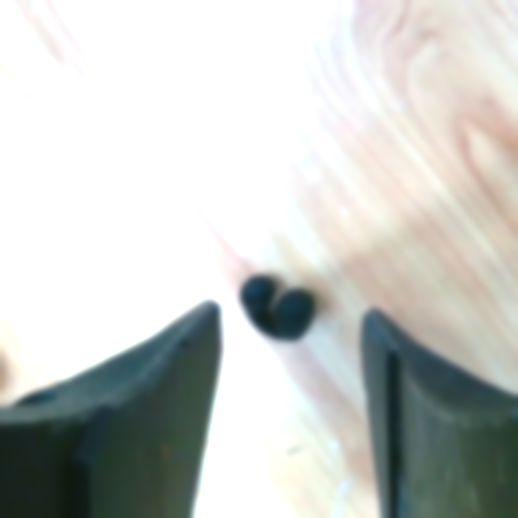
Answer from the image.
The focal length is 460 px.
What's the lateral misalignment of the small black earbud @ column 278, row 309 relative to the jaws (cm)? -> Around 0.4 cm to the left.
